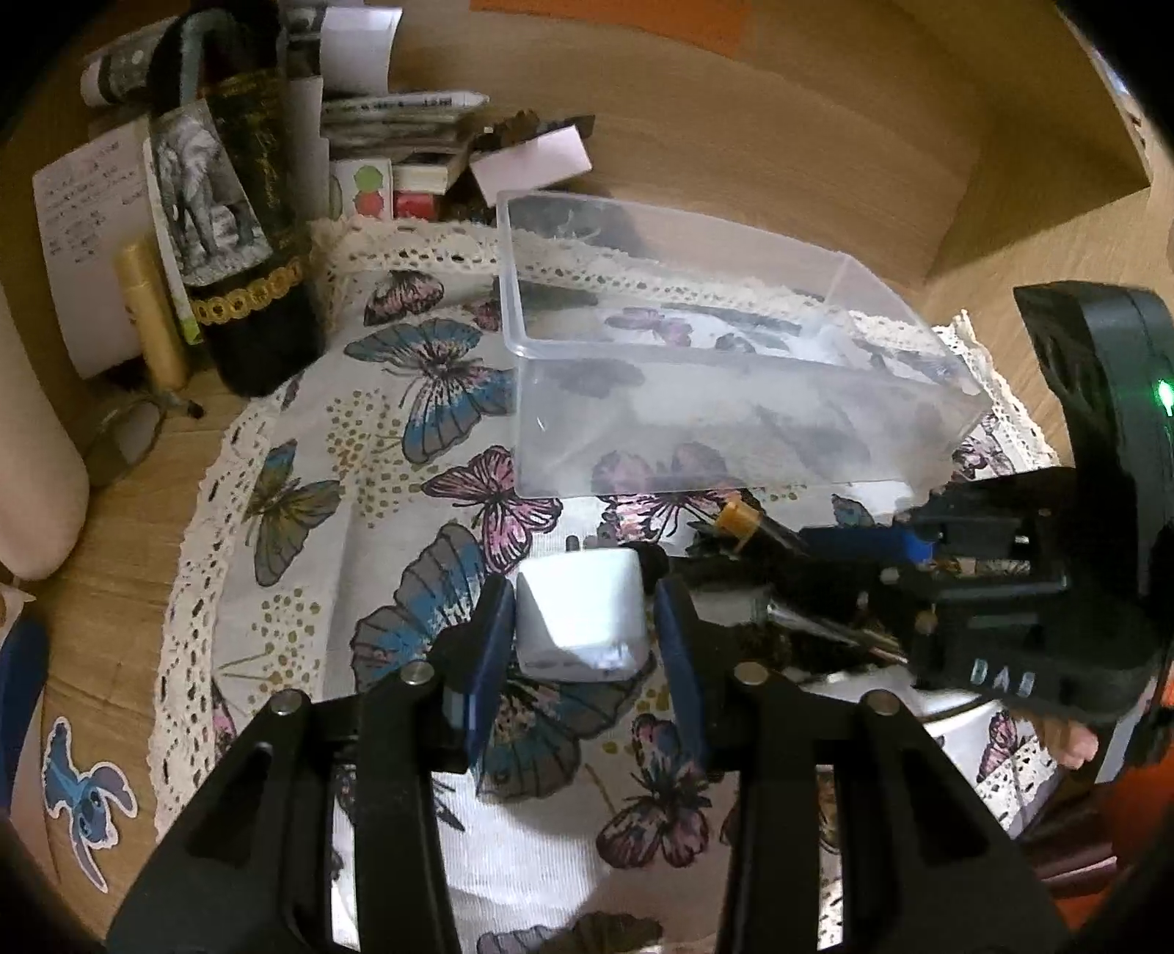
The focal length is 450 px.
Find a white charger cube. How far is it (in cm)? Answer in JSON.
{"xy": [580, 621], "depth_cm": 9.9}
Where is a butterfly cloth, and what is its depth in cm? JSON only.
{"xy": [412, 412], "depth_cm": 19.0}
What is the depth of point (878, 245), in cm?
36.5
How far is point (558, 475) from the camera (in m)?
0.16
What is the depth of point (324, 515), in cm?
15.0
